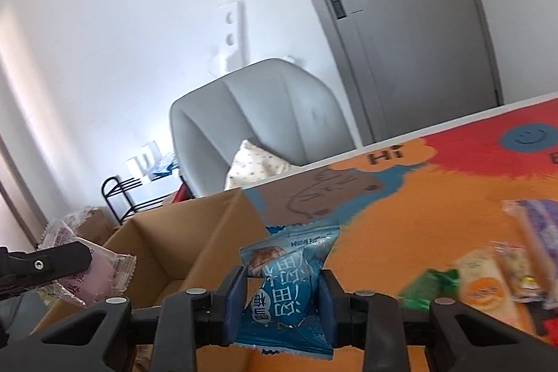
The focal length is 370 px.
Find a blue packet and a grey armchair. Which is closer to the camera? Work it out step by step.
Blue packet: at (279, 318), depth ≈ 12.2 cm
Grey armchair: at (270, 103), depth ≈ 102.6 cm
Depths: 12.2 < 102.6
Closer: blue packet
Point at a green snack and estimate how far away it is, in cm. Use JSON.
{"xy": [433, 284], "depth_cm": 24.7}
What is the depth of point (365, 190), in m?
0.475
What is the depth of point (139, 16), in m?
1.876
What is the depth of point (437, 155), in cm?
48.1
